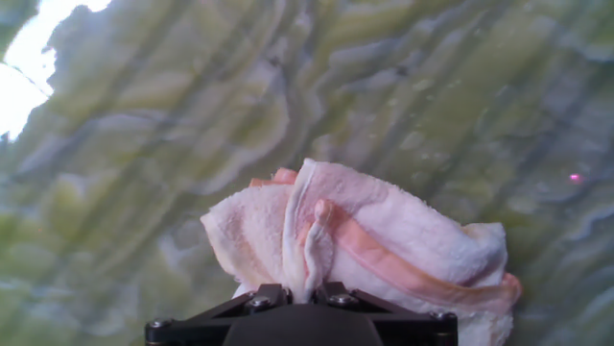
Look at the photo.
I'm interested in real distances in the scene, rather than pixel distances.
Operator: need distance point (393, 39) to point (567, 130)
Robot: 12.6 centimeters
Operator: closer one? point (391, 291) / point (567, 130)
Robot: point (391, 291)
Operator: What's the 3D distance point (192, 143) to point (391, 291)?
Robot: 15.8 centimeters
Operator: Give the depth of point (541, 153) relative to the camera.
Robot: 28.2 centimeters
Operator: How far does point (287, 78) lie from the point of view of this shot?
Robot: 27.9 centimeters
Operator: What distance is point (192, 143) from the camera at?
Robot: 28.1 centimeters
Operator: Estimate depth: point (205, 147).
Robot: 28.1 centimeters
